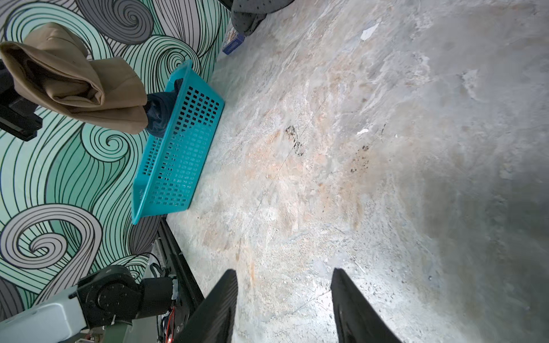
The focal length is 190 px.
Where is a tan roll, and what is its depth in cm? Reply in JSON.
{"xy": [89, 89], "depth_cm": 29.6}
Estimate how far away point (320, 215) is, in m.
0.201
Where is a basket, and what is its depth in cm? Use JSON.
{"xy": [175, 166], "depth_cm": 42.4}
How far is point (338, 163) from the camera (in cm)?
20.3
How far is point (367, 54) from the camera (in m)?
0.214
